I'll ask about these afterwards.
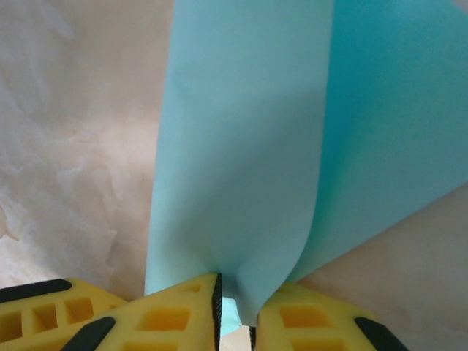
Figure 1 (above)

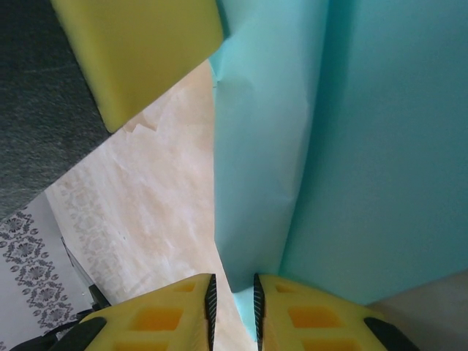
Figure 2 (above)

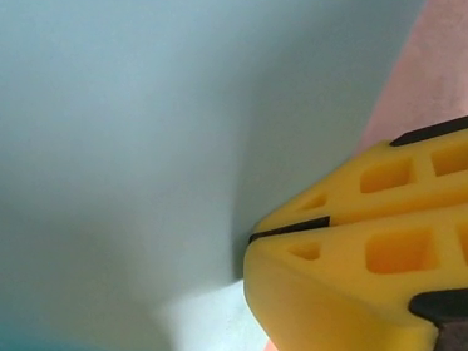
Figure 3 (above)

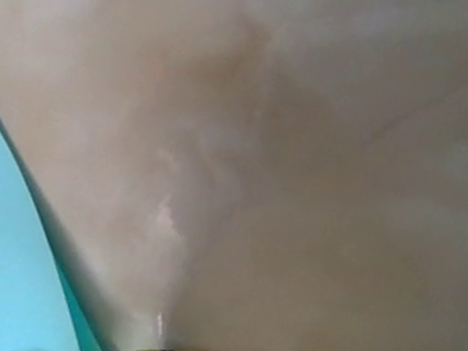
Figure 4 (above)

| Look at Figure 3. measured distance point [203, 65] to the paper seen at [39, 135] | 3.0cm. |
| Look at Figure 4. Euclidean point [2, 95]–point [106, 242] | 3.0cm. |
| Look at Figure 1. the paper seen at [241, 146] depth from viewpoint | 7.6cm. |
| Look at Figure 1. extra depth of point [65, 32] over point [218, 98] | 2.5cm. |
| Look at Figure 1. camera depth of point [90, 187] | 12.2cm. |
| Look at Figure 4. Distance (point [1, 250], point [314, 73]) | 7.0cm. |
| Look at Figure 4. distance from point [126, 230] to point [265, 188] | 2.6cm. |
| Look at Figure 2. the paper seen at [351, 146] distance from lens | 6.2cm. |
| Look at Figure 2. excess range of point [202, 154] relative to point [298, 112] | 3.8cm. |
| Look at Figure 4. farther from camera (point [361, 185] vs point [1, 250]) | Point [1, 250]. |
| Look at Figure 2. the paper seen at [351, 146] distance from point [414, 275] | 3.1cm. |
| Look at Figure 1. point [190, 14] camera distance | 7.5cm. |
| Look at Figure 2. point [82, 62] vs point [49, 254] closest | Point [82, 62]. |
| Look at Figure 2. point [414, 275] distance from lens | 6.1cm. |
